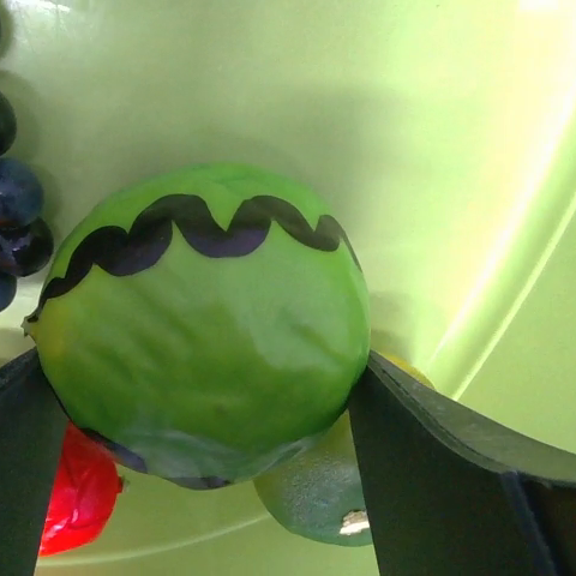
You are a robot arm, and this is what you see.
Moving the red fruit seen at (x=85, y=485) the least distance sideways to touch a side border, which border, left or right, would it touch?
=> Left.
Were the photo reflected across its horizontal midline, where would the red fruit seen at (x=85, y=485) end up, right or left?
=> Left.
